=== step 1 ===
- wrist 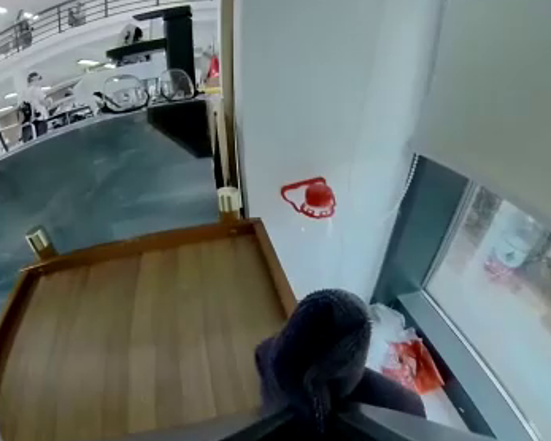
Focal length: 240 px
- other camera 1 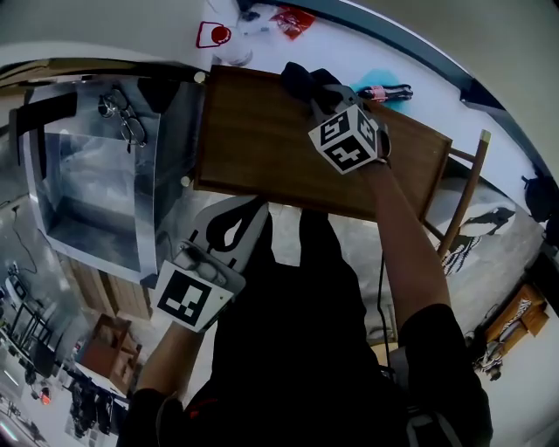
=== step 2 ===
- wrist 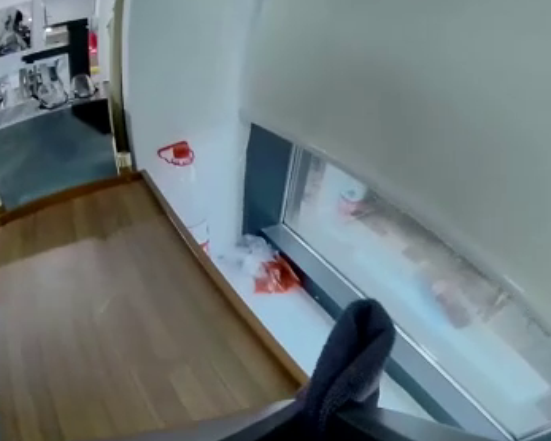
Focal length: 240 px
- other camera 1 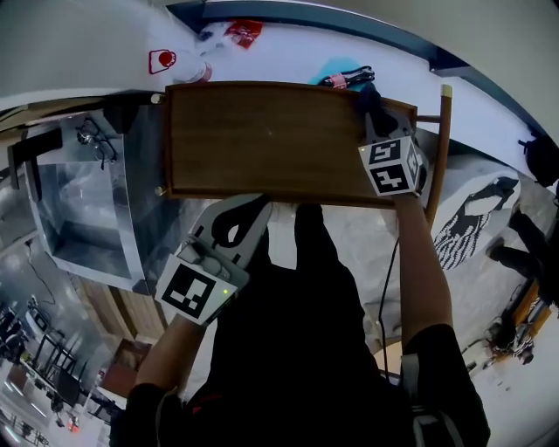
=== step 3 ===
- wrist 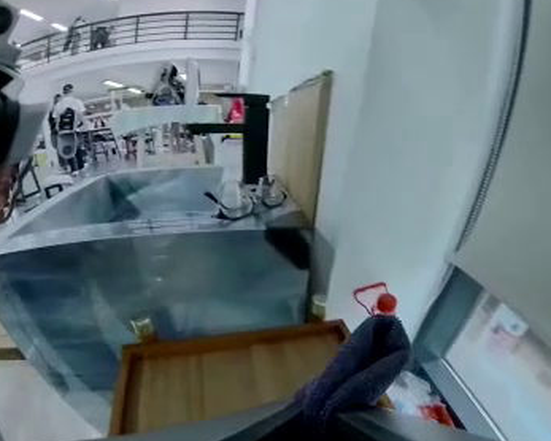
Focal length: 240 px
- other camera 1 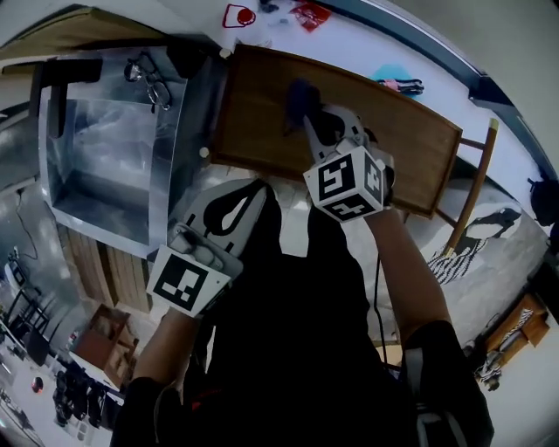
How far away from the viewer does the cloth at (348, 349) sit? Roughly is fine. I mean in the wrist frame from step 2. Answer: 8 cm
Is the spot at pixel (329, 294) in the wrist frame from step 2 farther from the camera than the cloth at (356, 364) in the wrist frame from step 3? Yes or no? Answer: yes
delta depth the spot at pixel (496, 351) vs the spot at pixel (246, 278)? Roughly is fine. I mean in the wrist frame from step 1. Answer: 9 cm
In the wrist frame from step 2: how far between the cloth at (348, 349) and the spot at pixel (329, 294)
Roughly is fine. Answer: 49 cm
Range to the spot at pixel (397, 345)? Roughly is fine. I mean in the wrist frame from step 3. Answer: 8 cm
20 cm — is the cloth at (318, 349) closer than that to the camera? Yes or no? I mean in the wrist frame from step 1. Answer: yes
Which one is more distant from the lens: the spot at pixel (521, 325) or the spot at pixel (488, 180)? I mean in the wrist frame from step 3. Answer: the spot at pixel (521, 325)
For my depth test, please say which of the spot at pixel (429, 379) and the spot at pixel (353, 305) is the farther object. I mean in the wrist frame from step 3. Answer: the spot at pixel (429, 379)
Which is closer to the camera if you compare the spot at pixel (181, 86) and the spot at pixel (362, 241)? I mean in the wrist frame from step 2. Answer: the spot at pixel (181, 86)
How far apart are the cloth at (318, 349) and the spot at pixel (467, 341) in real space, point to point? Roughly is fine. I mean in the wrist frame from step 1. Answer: 49 cm
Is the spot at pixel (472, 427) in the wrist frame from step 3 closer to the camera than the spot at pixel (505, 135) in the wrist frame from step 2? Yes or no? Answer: no
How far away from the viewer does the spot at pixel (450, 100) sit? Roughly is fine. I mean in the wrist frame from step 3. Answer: 27 cm
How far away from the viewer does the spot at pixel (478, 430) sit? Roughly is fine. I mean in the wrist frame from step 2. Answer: 25 cm
